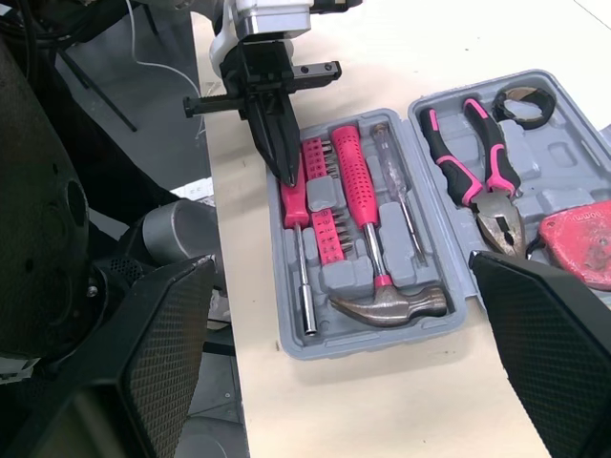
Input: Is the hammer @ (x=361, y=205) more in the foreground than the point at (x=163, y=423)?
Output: No
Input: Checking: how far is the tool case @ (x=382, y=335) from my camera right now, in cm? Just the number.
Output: 23
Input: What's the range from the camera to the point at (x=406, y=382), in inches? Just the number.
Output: 9
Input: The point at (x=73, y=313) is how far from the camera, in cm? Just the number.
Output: 23
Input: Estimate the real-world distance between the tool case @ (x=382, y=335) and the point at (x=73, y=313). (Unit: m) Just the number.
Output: 0.19
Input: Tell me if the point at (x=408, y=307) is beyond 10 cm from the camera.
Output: Yes
